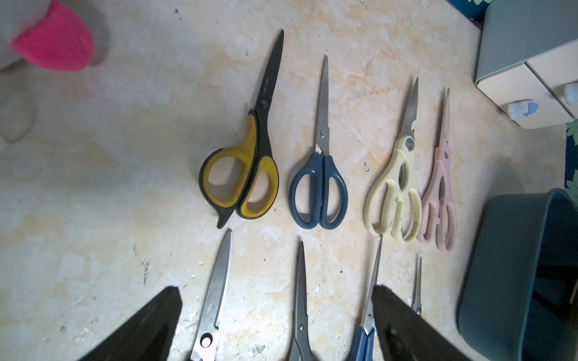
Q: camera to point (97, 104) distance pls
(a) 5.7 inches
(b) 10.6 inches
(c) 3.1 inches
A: a
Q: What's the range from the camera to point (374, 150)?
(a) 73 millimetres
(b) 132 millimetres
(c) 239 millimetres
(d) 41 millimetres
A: c
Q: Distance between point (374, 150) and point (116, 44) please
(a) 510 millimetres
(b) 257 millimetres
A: b
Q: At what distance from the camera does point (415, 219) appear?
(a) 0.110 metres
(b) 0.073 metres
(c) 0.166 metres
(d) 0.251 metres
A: d
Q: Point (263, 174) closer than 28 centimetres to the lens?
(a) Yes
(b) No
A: a
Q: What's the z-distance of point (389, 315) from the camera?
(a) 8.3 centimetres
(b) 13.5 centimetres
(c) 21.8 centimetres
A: a
